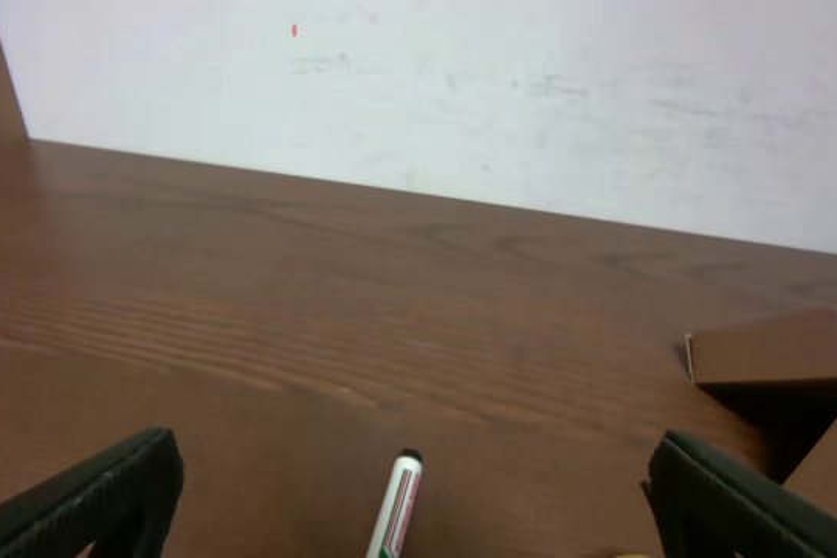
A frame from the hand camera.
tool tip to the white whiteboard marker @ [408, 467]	18.7 cm
